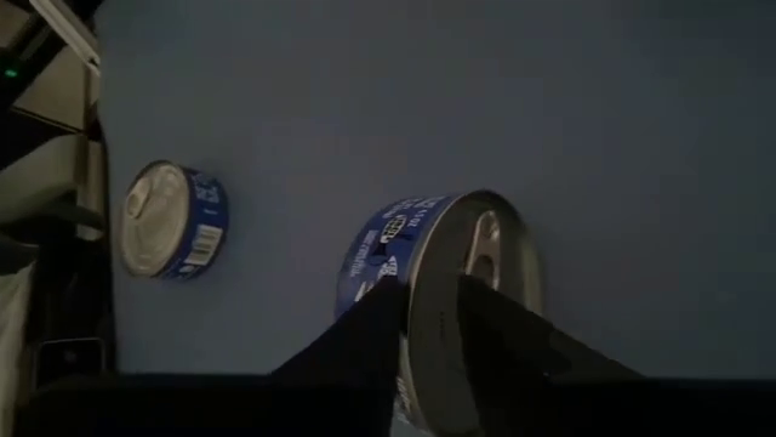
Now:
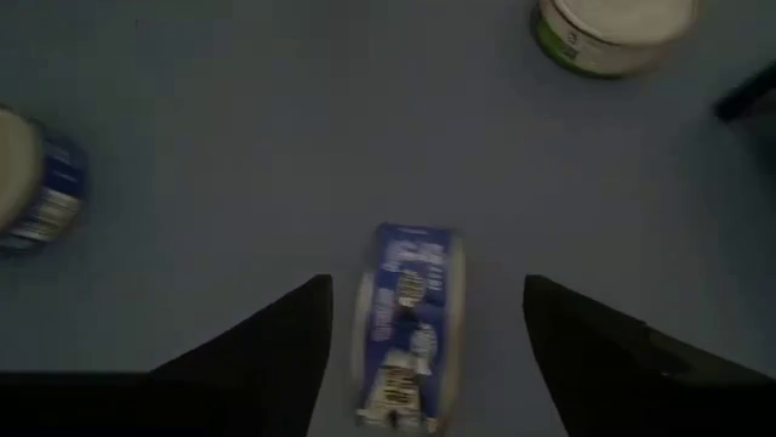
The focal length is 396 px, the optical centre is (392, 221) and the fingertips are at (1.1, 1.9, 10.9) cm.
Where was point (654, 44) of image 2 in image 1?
out of view
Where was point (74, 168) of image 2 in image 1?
[216, 202]
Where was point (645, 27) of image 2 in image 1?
out of view
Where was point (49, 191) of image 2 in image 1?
[201, 226]
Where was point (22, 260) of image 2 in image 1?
[190, 280]
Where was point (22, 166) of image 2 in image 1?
[182, 213]
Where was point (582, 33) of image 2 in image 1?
out of view
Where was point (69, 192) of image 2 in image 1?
[214, 223]
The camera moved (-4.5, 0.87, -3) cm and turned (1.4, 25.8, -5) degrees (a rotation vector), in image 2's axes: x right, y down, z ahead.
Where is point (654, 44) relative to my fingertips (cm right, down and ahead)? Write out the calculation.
Match in image 1: out of view, so can't triangulate
Depth ≈ 21.2 cm
Right of the camera ≈ 14.2 cm
Down from the camera ≈ -9.6 cm
From the fingertips = (right, down, depth) - fingertips = (14.2, -9.6, 21.2) - (1.1, 1.9, 10.9) = (13.1, -11.5, 10.3) cm
Between the fingers? no
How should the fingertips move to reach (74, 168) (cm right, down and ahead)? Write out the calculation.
Match in image 1: (216, 202)
Lens distortion: small
Without the rotation = (216, 202) rotated by (-1.4, -25.8, 5) degrees = (-72, 174)
Parallax in x = -72 - 74 = -146 px
Pixels from centre = -72 - 392 = -464 px
Depth = (focal length * move right - pixels from centre * move ahead) / parallax = (396 * (-4.5) - (-464) * (-3)) / (-146) = (-1782 - 1392) / (-146) = -3174 / (-146) = 21.7 cm
Right of the camera ≈ -17.7 cm
Down from the camera ≈ -3.0 cm
From the fingertips = (right, down, depth) - fingertips = (-17.7, -3.0, 21.7) - (1.1, 1.9, 10.9) = (-18.8, -4.9, 10.8) cm
Between the fingers? no
